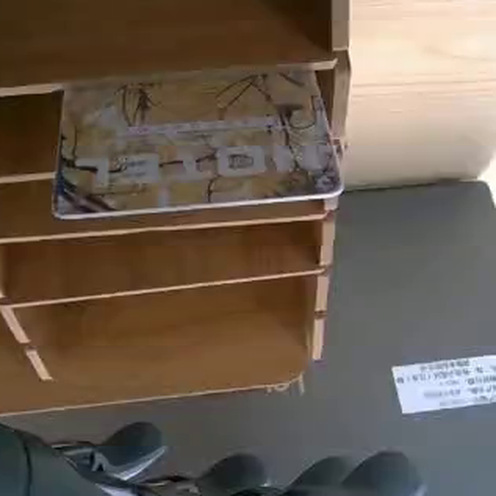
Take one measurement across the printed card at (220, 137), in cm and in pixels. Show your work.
True size ≈ 5.2 cm
Opposite edges: (58, 151), (328, 129)
Size in pixels = √((328 - 58)² + (151 - 129)²) = 271 px
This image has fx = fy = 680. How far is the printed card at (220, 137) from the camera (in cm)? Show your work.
Depth = focal length · true size / size in pixels = 680 · 5.2 / 271 = 13.0 cm
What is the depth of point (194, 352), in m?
0.246
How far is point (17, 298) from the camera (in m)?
0.199
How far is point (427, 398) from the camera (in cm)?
38.4
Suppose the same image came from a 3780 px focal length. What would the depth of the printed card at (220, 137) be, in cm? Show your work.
Depth = focal length · true size / size in pixels = 3780 · 5.2 / 271 = 72.5 cm
